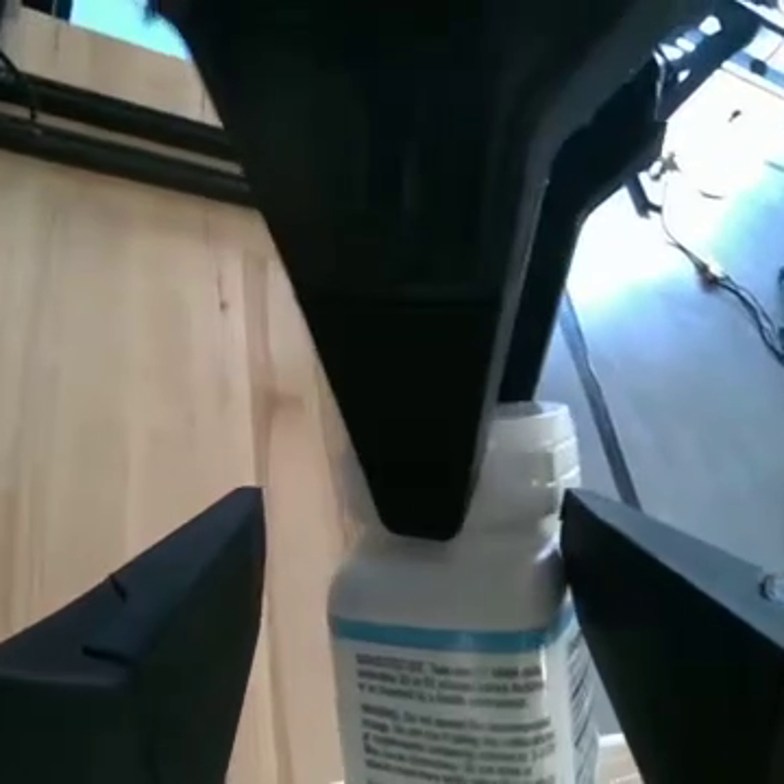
To aim the arm at the white bottle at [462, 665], jog it 0.005 metres to the right and 0.016 metres down.
